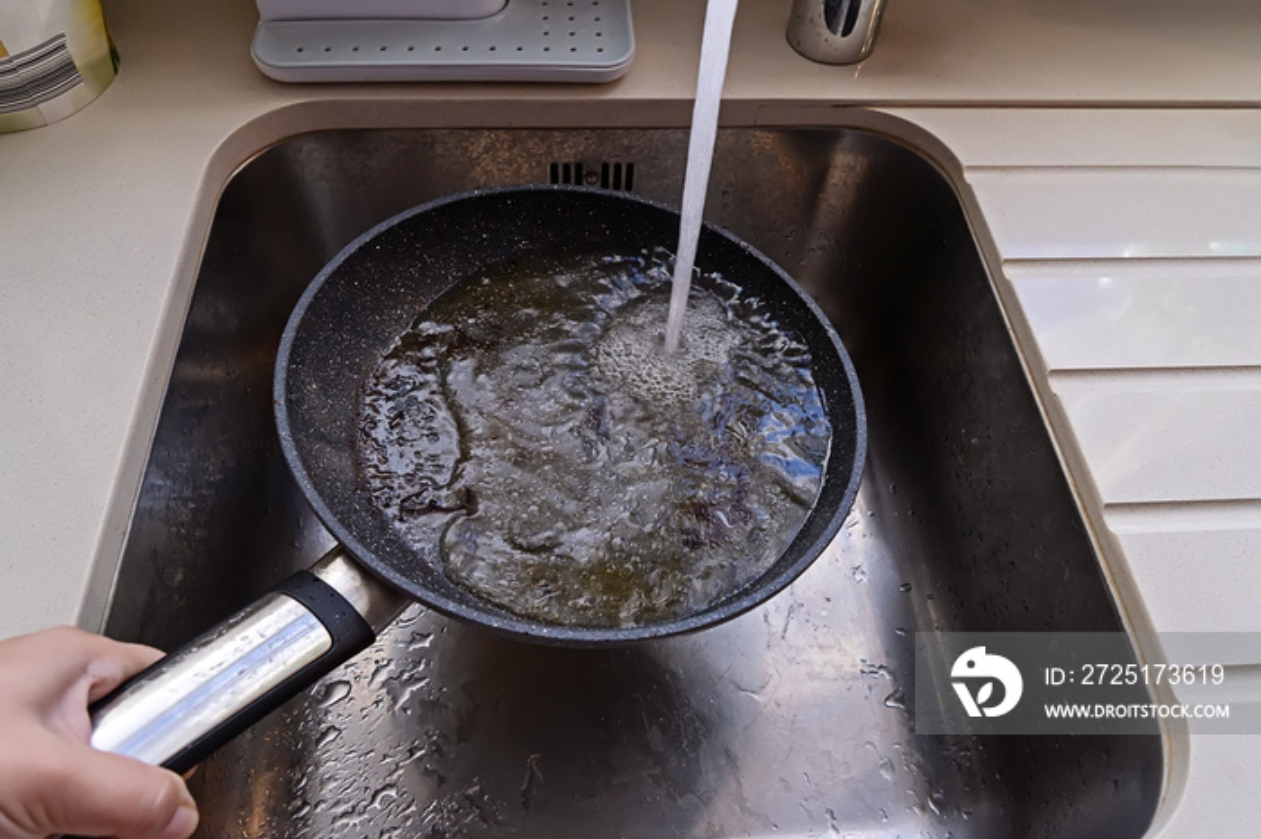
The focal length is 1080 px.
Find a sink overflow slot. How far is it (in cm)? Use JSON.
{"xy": [593, 177], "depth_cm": 64.1}
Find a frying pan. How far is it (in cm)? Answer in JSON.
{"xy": [346, 510], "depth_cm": 46.5}
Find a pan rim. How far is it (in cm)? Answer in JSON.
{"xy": [516, 622], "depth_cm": 42.3}
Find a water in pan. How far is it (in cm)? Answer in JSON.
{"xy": [597, 440], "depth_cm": 52.0}
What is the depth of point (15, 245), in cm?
50.6
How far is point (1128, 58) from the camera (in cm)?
67.4
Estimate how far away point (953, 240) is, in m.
0.604
